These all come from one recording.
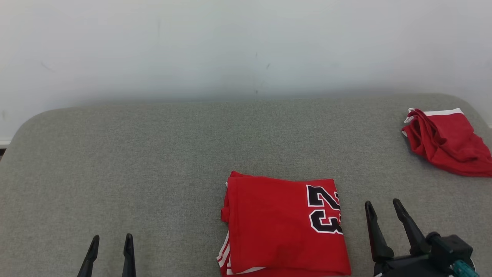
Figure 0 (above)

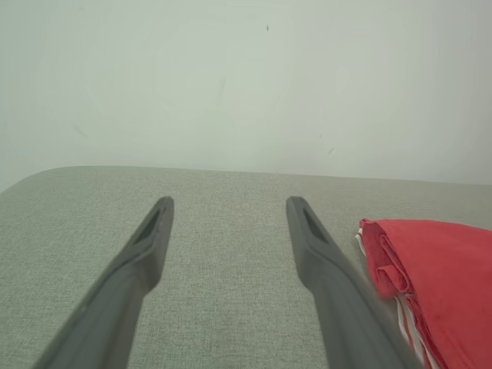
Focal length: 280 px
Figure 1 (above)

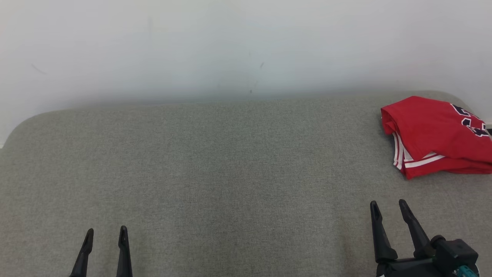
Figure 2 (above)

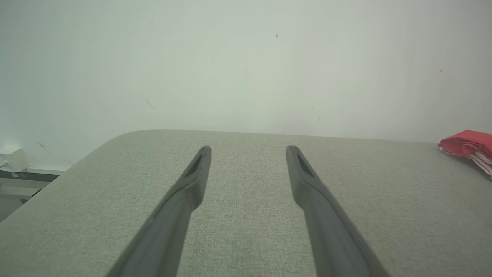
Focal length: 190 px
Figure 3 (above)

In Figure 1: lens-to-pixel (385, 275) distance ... 257 mm.
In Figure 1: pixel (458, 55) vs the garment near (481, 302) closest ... The garment near (481, 302).
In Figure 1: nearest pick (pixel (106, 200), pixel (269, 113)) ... Pixel (106, 200).
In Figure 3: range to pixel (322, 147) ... 432 mm.
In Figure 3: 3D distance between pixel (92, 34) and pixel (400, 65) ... 971 mm.
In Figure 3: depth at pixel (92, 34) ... 532 mm.
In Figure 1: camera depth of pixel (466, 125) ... 702 mm.
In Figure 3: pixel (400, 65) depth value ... 587 mm.
